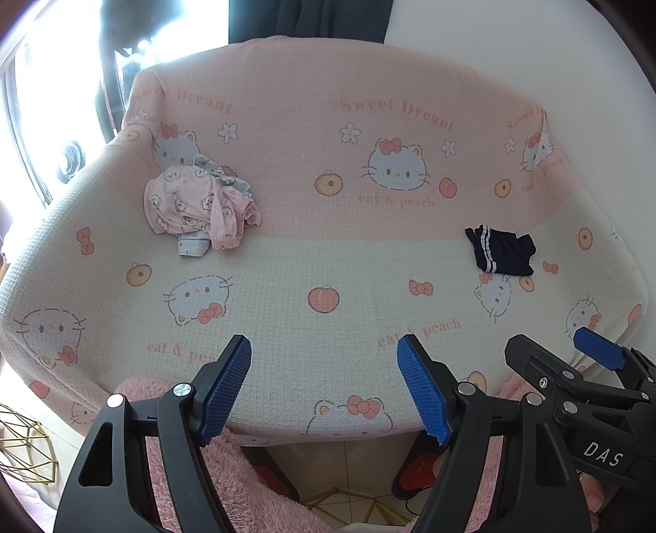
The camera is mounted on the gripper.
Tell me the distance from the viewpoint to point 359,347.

Depth: 38.8 cm.

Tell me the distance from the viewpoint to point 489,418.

Depth: 5.7 cm.

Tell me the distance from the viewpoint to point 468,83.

Depth: 48.2 cm.

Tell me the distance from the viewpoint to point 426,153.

Depth: 61.0 cm.

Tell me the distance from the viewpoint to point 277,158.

Depth: 59.1 cm.

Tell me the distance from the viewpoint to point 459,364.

Depth: 36.5 cm.

